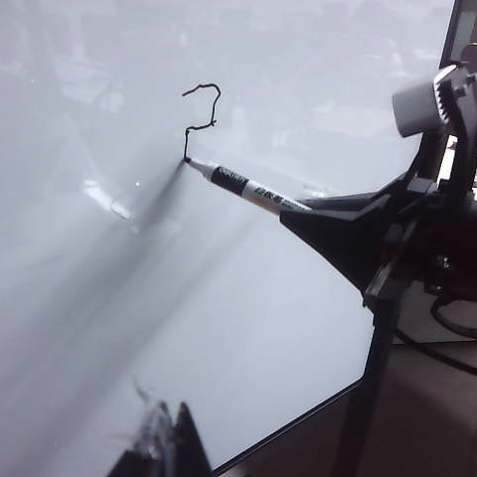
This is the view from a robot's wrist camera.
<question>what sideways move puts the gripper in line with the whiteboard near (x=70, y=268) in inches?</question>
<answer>left: 3.8</answer>
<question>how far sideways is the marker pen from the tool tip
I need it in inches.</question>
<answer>right: 1.4</answer>
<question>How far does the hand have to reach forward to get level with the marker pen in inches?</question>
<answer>9.5</answer>
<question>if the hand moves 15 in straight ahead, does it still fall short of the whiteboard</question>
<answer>No.</answer>
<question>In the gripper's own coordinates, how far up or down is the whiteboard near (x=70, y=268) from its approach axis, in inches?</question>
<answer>down: 3.9</answer>
